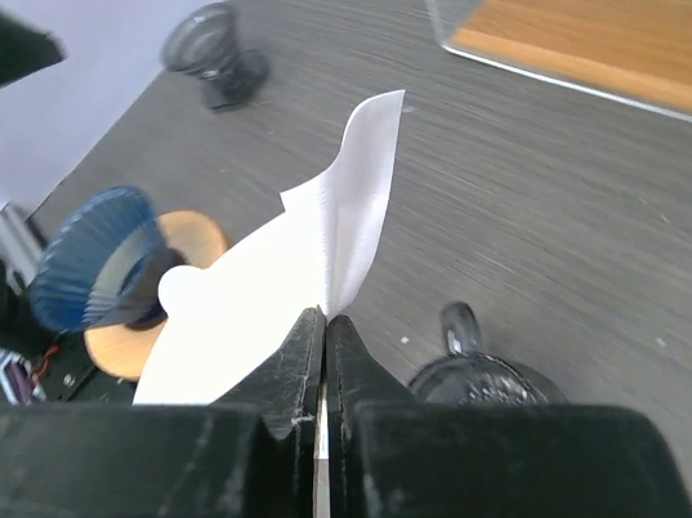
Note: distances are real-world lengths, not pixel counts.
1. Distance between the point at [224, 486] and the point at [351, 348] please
about 78 millimetres
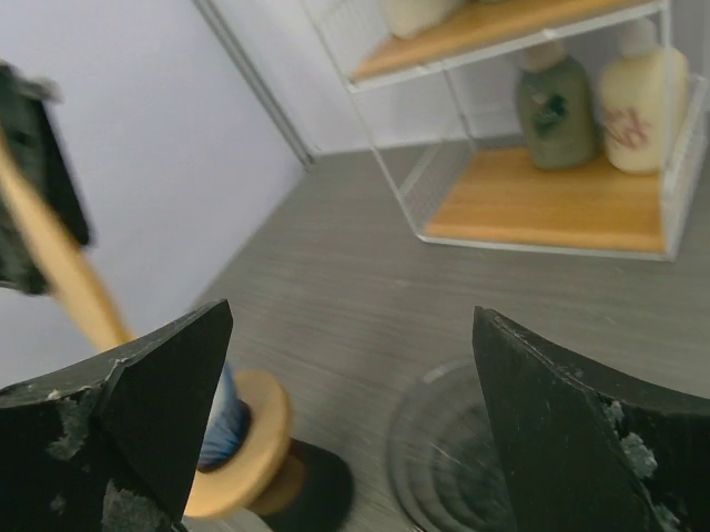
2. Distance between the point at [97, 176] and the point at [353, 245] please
about 466 millimetres
